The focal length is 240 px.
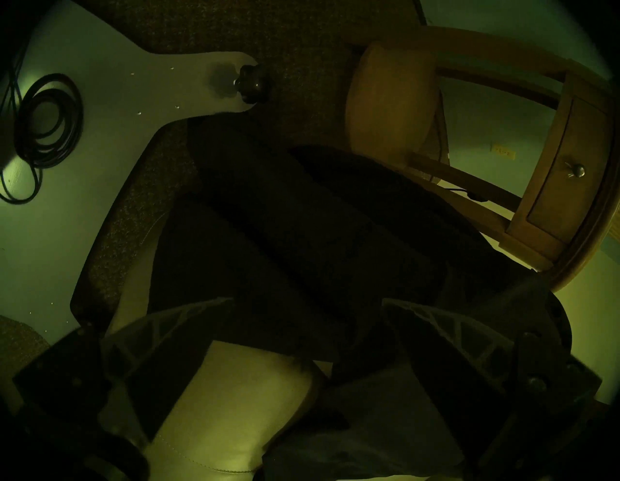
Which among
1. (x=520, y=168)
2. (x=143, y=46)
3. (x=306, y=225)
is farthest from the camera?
(x=520, y=168)

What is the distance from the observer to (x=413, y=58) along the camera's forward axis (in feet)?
1.77

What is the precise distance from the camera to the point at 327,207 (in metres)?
0.26

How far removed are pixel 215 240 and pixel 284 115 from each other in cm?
43.2

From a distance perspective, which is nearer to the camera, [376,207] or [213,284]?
[213,284]

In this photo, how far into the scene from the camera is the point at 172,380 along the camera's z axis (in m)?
0.07

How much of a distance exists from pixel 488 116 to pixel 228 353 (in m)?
1.20

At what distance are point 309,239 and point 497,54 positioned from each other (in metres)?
0.45

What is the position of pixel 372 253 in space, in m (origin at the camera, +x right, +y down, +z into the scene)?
(0.062, 0.013, 0.223)

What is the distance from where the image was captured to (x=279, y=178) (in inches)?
11.34

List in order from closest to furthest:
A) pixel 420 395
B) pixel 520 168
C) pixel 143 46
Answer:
pixel 420 395 < pixel 143 46 < pixel 520 168

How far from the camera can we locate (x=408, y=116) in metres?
0.65

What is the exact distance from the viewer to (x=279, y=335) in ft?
0.64

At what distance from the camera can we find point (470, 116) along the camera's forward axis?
3.007 feet

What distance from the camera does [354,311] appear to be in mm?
200

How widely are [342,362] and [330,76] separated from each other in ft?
2.10

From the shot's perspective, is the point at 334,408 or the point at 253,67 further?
the point at 253,67

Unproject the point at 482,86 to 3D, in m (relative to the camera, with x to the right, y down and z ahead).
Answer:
(0.648, -0.567, 0.736)

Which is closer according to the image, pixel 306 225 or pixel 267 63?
pixel 306 225

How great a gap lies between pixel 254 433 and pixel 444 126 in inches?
53.58

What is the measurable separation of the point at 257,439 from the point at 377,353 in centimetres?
14.9

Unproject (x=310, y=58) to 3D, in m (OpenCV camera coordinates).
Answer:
(0.004, -0.423, 0.506)

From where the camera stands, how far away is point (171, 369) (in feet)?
0.24
